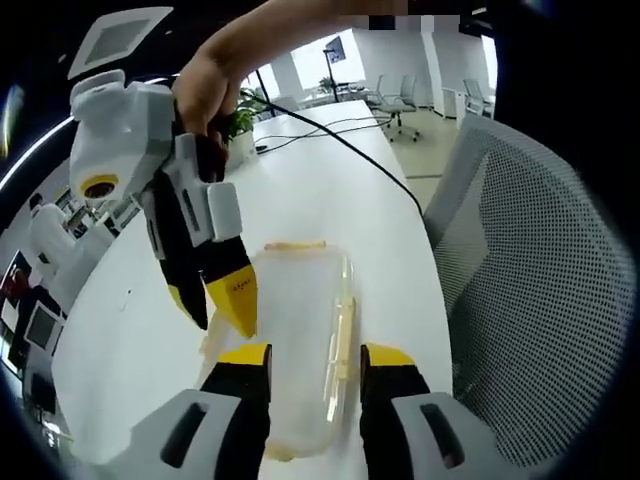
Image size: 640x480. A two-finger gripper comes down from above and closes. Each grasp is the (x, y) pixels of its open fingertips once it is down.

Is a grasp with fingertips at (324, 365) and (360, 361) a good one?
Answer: Yes

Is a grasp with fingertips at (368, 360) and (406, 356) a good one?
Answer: No

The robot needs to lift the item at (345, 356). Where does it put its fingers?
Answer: [[323, 364], [361, 364]]

